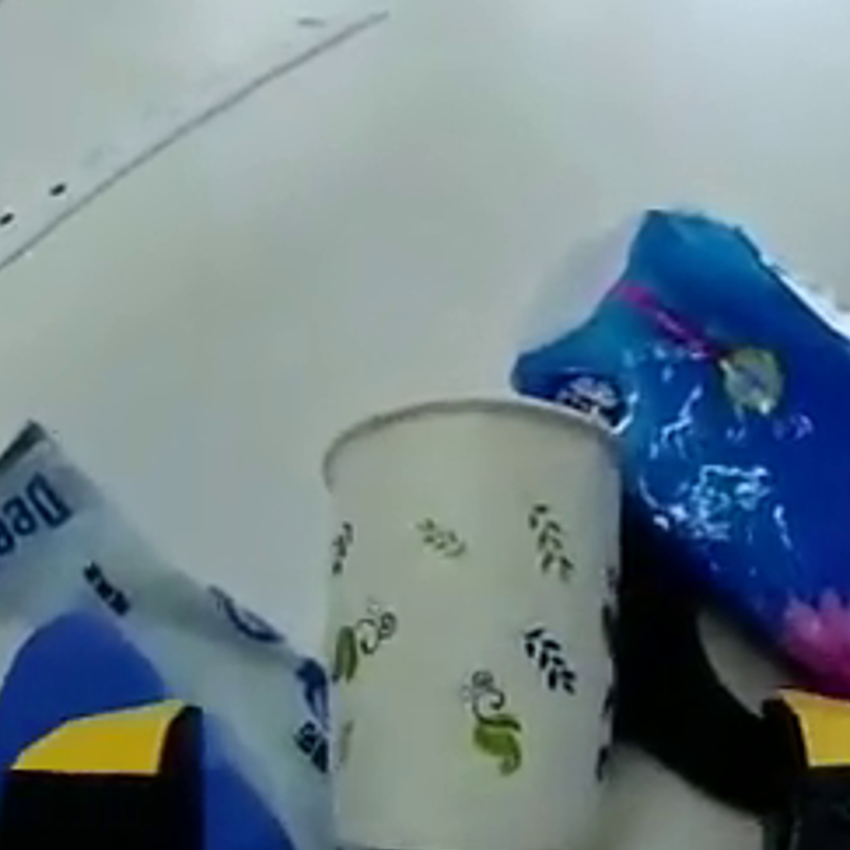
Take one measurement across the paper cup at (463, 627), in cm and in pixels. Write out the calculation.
Physical size ≈ 4.9 cm
Edge pixels: (330, 627), (603, 627)
Size in the image = 603 − 330 = 273 px
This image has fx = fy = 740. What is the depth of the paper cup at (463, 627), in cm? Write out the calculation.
Distance = focal length × physical size ÷ size in the image = 740 × 4.9 ÷ 273 = 13.3 cm
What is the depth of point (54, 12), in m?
0.567
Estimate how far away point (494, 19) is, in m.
0.406
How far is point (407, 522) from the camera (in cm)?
12.9
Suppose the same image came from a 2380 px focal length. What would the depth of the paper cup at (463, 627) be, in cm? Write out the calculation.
Distance = focal length × physical size ÷ size in the image = 2380 × 4.9 ÷ 273 = 42.7 cm
